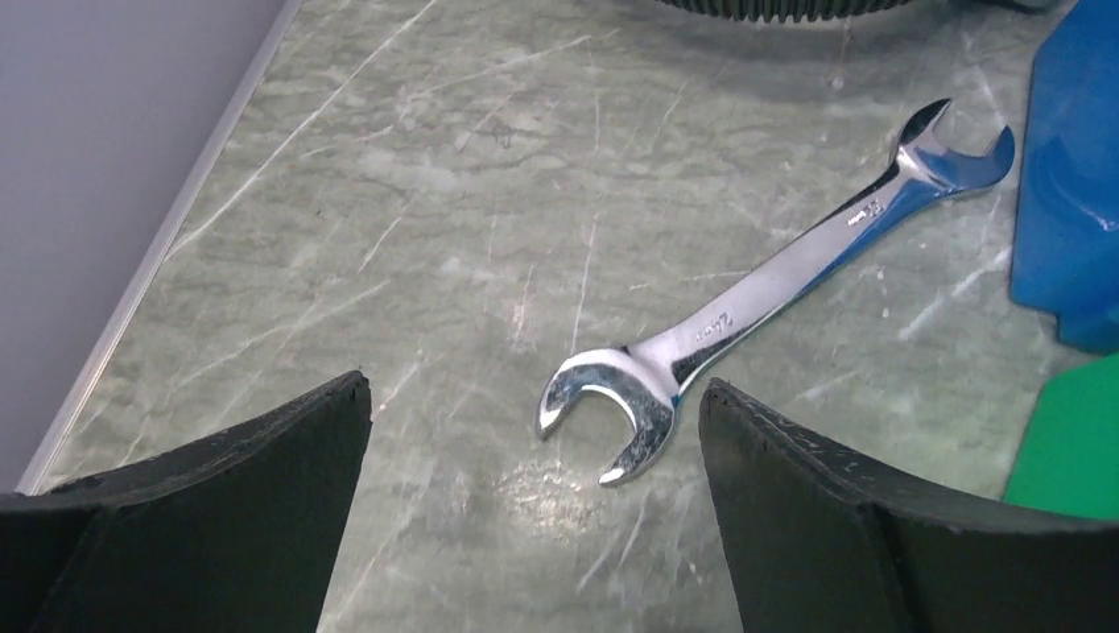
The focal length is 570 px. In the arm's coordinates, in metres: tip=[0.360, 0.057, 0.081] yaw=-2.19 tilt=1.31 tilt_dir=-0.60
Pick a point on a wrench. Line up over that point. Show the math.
Wrench: pixel (643, 375)
Going straight down, the gripper lands at: (554, 441)
Gap right in the image: about 0.032 m
Gap up in the image: about 0.022 m
Image right, in the arm's axes = (cos(yaw), sin(yaw)) = (cos(-2.19), sin(-2.19)) = (-0.580, -0.814)
Image up, in the arm's axes = (-sin(yaw), cos(yaw)) = (0.814, -0.580)
Move = gap right * image right + gap up * image up = 0.032 * (-0.580, -0.814) + 0.022 * (0.814, -0.580) = (-0.001, -0.039) m
Goal = tip + move = (0.360, 0.057) + (-0.001, -0.039) = (0.359, 0.018) m
Length of the move = sqrt((-0.001)^2 + (-0.039)^2) = 0.039 m
Lined up to begin with (within 0.02 m)? 0.039 >= 0.02, so no
